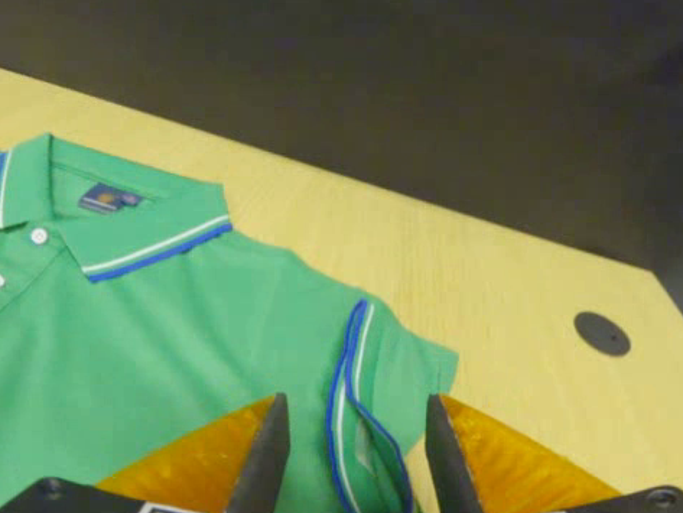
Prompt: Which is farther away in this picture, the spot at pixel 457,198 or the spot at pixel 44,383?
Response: spot at pixel 457,198

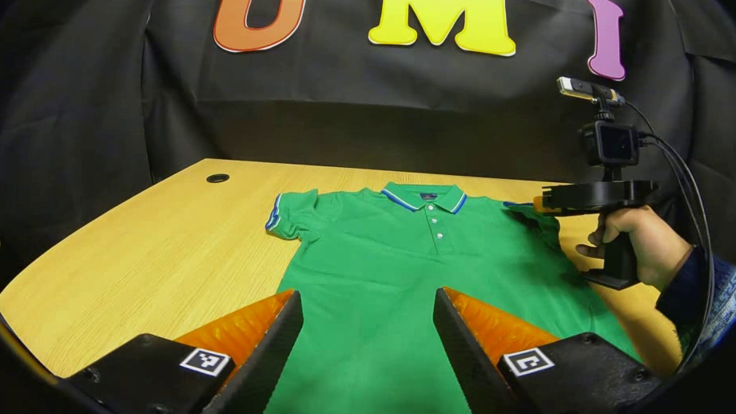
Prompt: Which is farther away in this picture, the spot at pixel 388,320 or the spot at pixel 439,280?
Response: spot at pixel 439,280

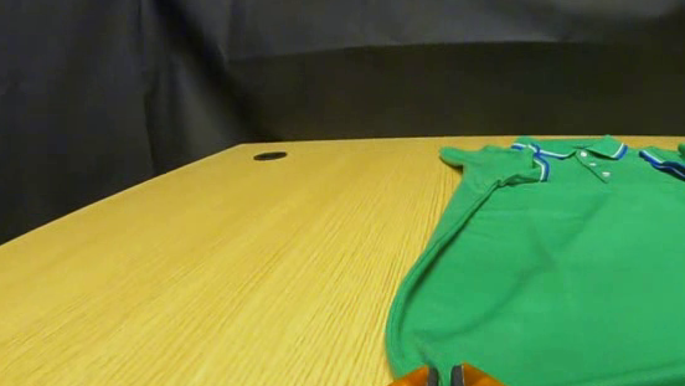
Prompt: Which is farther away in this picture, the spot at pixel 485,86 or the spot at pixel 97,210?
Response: spot at pixel 485,86

